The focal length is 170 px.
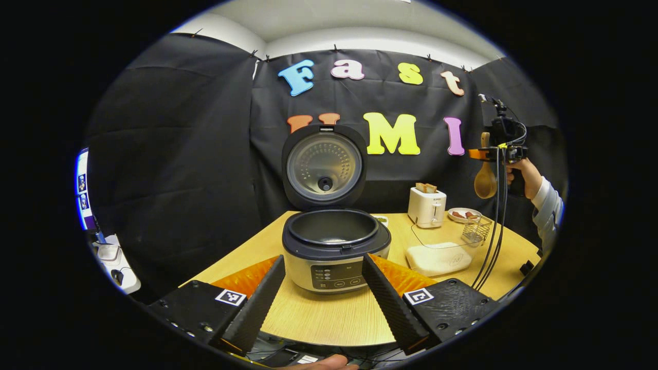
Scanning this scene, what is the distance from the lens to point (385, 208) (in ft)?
3.15

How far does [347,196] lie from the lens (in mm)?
454

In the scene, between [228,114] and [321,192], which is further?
[228,114]

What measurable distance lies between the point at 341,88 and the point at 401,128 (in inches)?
19.71

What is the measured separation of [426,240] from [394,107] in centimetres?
90.5

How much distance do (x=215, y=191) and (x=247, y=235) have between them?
0.38 metres

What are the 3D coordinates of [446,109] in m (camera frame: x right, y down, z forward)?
(0.841, -0.617, 0.819)

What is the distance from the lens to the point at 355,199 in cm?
46.4

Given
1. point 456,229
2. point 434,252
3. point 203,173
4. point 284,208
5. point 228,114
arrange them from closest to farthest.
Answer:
1. point 434,252
2. point 456,229
3. point 203,173
4. point 228,114
5. point 284,208

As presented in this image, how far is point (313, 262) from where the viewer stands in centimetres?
24.0

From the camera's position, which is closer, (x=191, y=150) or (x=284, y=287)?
(x=284, y=287)

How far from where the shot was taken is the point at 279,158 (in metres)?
0.97

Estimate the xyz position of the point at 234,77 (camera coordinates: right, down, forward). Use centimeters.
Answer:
(-62.1, -81.2, 71.5)

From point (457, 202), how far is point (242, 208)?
1.44 m

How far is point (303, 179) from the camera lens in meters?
0.43

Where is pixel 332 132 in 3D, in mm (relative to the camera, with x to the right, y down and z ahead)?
(10, -145, 373)

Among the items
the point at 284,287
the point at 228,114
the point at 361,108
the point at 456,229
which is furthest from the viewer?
the point at 361,108

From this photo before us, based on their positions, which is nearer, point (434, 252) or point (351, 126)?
point (434, 252)

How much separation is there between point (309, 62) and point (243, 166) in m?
0.98

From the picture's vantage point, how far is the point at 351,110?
92.7 cm

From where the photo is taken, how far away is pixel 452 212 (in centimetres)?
71.2

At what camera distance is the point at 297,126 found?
3.132 feet

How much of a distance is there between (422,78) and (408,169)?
32.94 inches
